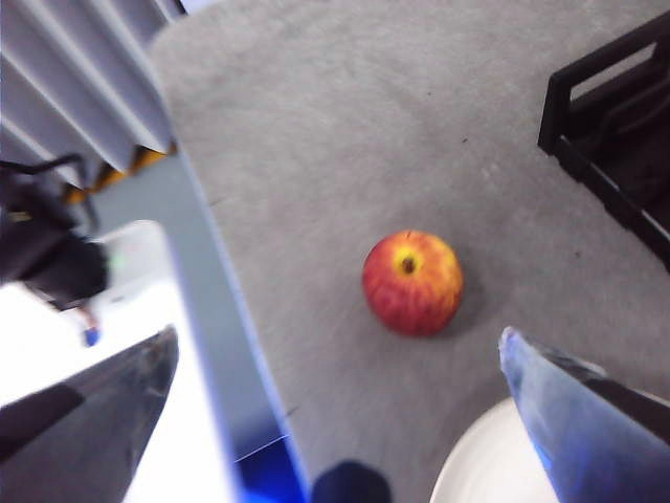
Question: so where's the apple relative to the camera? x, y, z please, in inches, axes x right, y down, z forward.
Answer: (1.8, 0.8, 12.3)

